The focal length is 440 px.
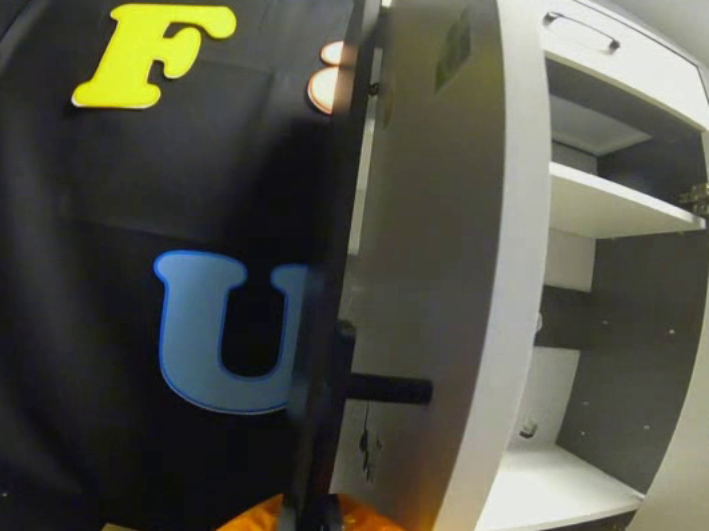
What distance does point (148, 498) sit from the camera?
0.61 metres

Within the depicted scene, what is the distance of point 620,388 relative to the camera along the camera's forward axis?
22.91 inches

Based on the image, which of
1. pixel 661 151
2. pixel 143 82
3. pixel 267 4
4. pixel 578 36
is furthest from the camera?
pixel 267 4

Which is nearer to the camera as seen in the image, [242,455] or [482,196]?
[482,196]

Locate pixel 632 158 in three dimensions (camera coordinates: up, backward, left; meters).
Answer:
(0.219, -0.611, -0.479)

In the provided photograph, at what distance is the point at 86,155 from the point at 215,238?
271mm

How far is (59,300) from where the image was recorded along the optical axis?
56.0 cm

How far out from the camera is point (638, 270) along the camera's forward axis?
0.59 metres

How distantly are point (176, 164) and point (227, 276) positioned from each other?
220mm

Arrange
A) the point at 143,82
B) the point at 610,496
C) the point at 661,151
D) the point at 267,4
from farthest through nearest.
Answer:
the point at 267,4 > the point at 143,82 > the point at 661,151 > the point at 610,496

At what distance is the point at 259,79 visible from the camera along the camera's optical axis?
2.230 ft

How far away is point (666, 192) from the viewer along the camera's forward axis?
20.59 inches

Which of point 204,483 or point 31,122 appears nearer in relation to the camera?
point 31,122

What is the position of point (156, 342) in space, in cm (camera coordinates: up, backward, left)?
(-13.2, -61.3, 30.6)

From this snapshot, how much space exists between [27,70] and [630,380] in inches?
46.26

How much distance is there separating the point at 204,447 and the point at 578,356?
0.70 m

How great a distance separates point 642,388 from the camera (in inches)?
20.69

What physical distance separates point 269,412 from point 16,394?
44.4 centimetres

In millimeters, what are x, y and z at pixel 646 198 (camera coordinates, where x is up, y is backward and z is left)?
(100, -430, -355)

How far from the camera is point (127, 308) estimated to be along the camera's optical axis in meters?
0.60

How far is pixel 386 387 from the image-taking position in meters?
0.12

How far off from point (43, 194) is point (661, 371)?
98.7 centimetres
